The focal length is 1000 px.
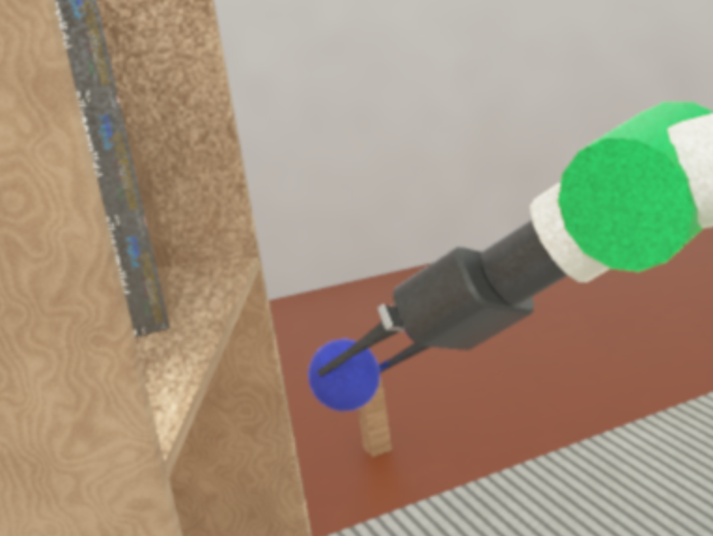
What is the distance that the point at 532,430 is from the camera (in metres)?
2.626

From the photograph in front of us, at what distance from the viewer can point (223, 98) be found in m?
0.528

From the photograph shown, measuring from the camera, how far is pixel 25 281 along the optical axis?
1.059 ft

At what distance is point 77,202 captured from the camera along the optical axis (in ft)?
1.025

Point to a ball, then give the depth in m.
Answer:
(346, 378), 0.754 m

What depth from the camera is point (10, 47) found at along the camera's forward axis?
0.973 feet

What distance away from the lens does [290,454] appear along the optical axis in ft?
1.974

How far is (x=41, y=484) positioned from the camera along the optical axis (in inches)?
13.80

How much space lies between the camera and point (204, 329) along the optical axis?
0.467 metres
